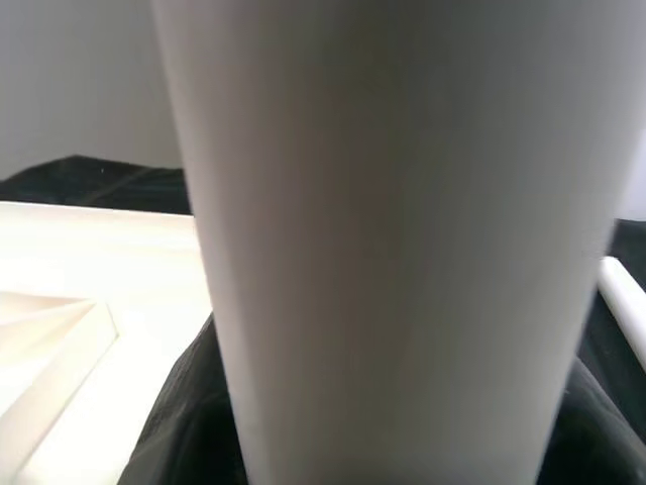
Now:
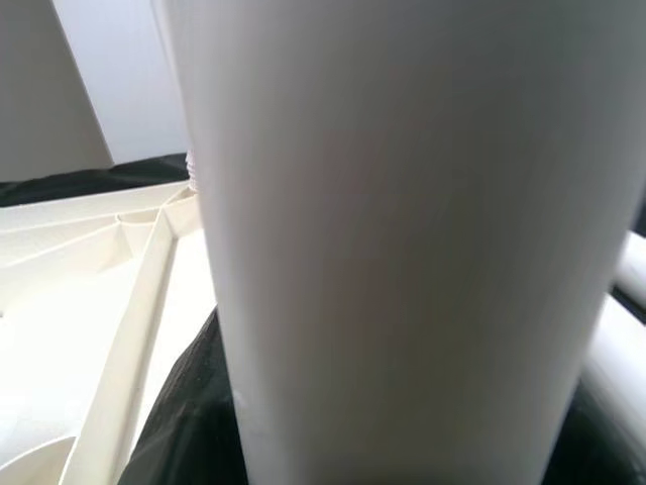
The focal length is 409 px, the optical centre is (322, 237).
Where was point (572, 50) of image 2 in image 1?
out of view
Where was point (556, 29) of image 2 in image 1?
out of view
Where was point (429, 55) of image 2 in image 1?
out of view
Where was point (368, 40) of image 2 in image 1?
out of view
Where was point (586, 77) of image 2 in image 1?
out of view
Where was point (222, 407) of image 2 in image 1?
on the gripper
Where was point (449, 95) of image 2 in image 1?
out of view
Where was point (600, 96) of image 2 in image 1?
out of view
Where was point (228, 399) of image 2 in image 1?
on the gripper
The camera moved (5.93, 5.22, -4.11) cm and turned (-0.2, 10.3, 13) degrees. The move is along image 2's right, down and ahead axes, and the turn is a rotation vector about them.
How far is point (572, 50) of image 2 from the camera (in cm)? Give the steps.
In image 1: out of view, so can't triangulate
Depth by eye ~ 4.0 cm
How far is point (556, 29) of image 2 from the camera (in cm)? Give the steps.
In image 1: out of view, so can't triangulate
Depth by eye ~ 3.9 cm
